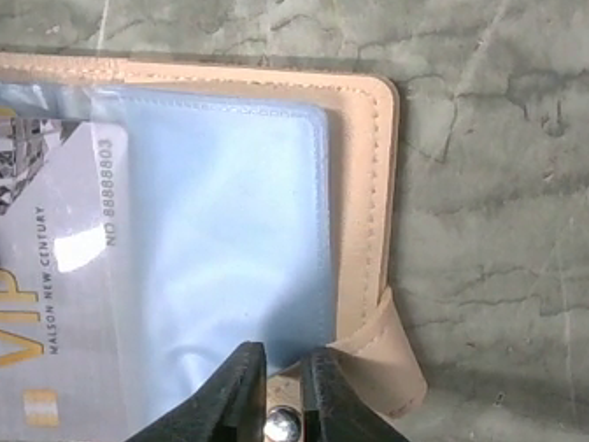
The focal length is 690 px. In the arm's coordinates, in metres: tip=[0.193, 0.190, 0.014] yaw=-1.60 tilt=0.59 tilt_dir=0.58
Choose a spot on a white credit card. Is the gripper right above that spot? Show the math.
White credit card: pixel (21, 351)
Going straight down, the gripper lands at: (297, 350)
Gap right in the image ≈ -0.069 m
Gap up in the image ≈ -0.010 m
Image right, in the arm's axes = (cos(yaw), sin(yaw)) = (cos(-1.60), sin(-1.60)) = (-0.029, -1.000)
Image up, in the arm's axes = (-sin(yaw), cos(yaw)) = (1.000, -0.029)
Move = gap right * image right + gap up * image up = -0.069 * (-0.029, -1.000) + (-0.010) * (1.000, -0.029) = (-0.008, 0.069) m
New position = tip + move = (0.193, 0.190) + (-0.008, 0.069) = (0.185, 0.259) m
Length of the move = sqrt((-0.008)^2 + 0.069^2) = 0.069 m
Lined up (within 0.02 m)? 0.069 >= 0.02, so no
